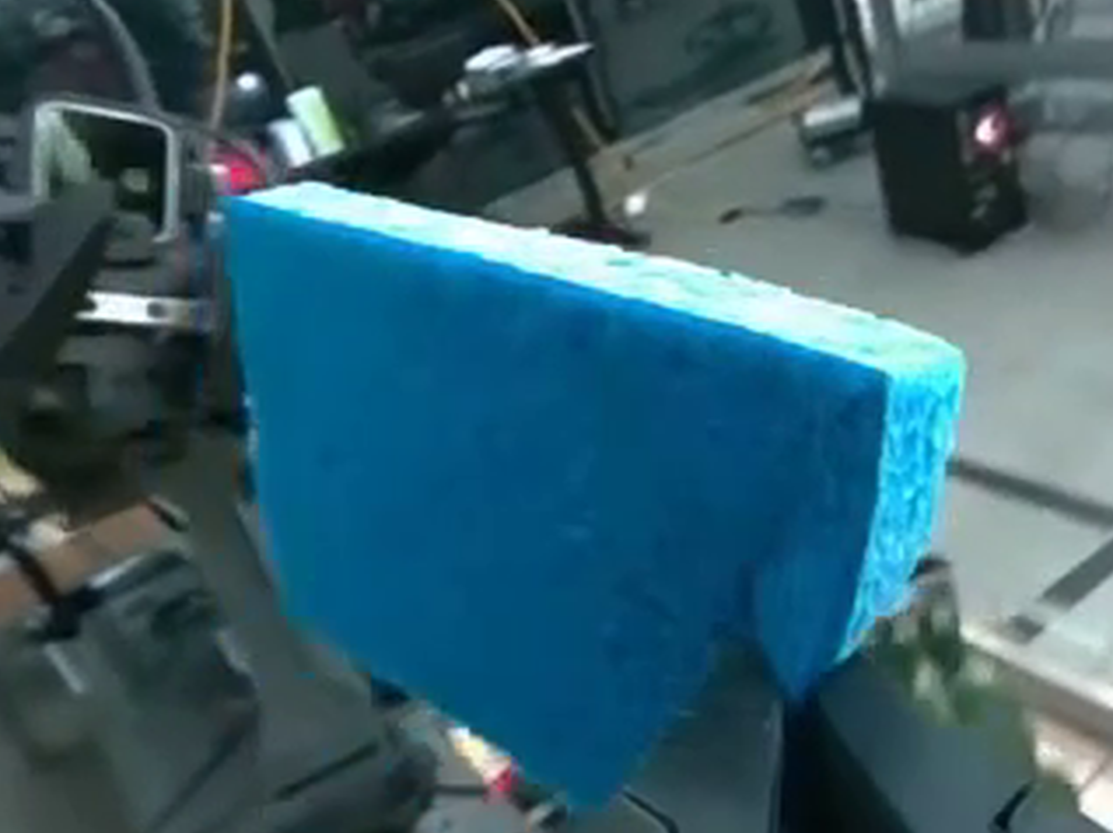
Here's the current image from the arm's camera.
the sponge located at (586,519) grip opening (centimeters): 5.6
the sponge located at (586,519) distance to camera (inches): 4.4
